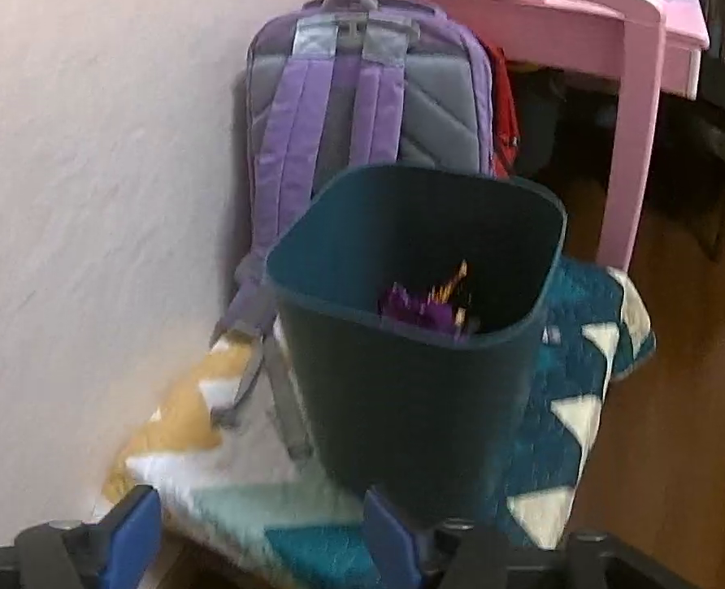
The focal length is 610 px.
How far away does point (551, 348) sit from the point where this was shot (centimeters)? about 76.0 centimetres
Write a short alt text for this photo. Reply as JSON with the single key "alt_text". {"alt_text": "A dark teal bin on a patterned cushion, with a backpack leaning against the wall behind it and pink furniture nearby."}
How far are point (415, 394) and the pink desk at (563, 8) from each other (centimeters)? about 62.7 centimetres
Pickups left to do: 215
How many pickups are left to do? 215 pickups
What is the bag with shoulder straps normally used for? It is normally used for carrying things, such as books or clothes, on your back.
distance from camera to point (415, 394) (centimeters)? about 44.7 centimetres
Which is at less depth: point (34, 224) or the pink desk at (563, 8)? point (34, 224)
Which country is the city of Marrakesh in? Morocco
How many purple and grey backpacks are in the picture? There is one purple and grey backpack.
